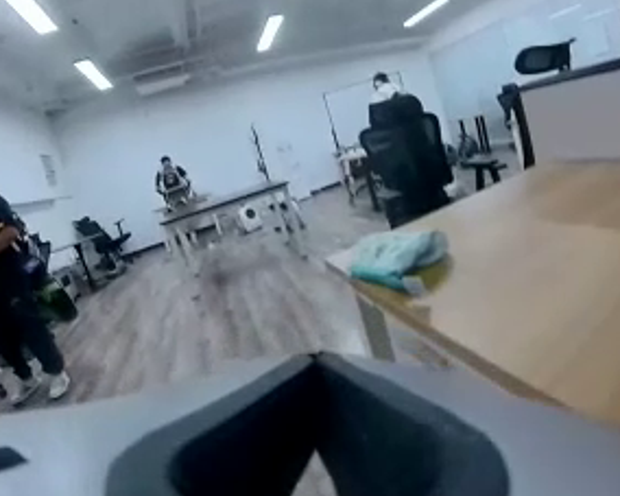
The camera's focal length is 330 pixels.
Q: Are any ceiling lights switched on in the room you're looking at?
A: Yes, several ceiling lights are on.
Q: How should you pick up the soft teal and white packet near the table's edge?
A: Gently, without squeezing hard
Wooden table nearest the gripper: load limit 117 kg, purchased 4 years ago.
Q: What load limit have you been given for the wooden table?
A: 117 kg
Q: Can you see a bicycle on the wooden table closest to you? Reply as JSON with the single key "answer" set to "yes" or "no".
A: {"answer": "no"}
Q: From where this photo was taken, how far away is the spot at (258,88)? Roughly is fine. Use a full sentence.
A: As far as I can tell, the spot at (258,88) is 549 cm from the camera.
